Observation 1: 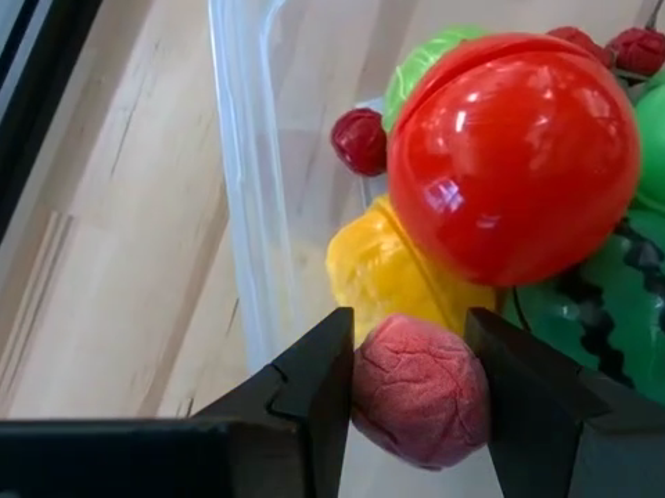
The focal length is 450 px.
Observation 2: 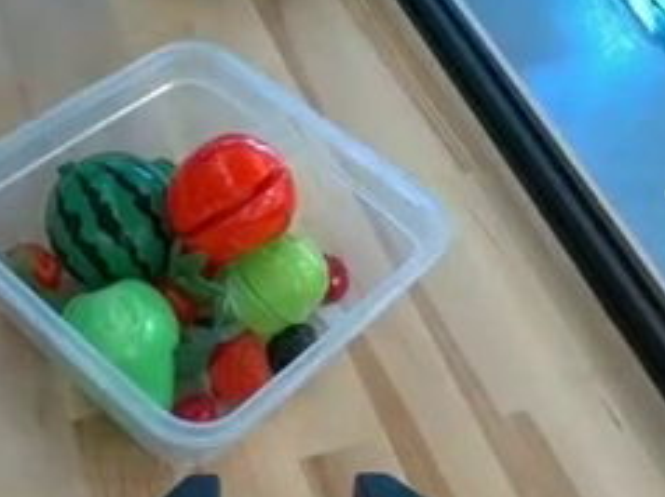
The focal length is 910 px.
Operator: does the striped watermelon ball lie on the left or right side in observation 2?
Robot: left
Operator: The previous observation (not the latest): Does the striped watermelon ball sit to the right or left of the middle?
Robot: right
